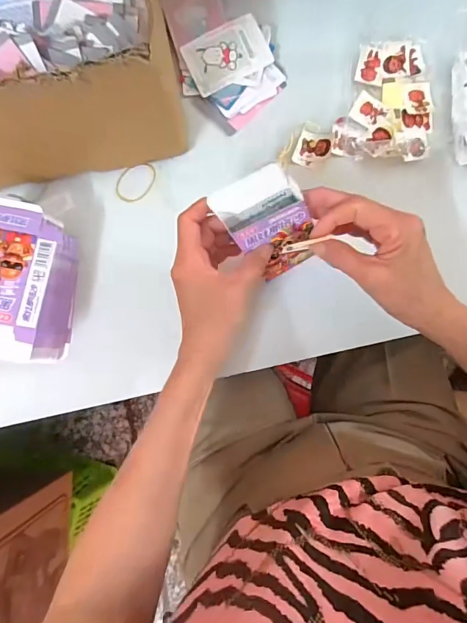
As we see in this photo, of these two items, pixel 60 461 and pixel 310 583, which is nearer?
pixel 310 583

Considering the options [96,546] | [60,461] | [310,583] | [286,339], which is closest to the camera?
[310,583]

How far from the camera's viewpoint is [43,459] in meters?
1.03

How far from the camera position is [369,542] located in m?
0.29

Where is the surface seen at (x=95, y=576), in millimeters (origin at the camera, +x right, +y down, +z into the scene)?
(-97, 187, 295)

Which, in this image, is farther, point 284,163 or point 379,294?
point 284,163

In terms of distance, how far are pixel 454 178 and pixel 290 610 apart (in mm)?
425

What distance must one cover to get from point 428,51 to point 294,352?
13.97 inches

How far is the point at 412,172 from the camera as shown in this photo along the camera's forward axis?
44.9 cm

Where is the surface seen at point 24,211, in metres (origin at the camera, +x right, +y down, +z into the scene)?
(-0.202, -0.097, 0.404)

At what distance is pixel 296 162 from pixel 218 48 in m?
0.15

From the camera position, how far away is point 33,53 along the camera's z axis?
1.240ft

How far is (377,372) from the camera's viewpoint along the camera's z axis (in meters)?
0.55

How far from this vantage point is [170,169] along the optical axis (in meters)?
0.46

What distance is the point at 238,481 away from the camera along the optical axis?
46.1 centimetres

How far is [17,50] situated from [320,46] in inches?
12.09

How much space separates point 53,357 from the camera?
43.6cm

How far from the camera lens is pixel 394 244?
0.32 meters

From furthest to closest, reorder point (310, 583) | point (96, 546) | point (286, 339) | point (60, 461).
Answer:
point (60, 461) > point (286, 339) > point (96, 546) > point (310, 583)

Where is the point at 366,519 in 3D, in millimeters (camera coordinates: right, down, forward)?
(100, 156, 315)

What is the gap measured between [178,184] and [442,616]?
16.63 inches

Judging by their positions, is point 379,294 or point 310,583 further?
point 379,294

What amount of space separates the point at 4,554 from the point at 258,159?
0.71m
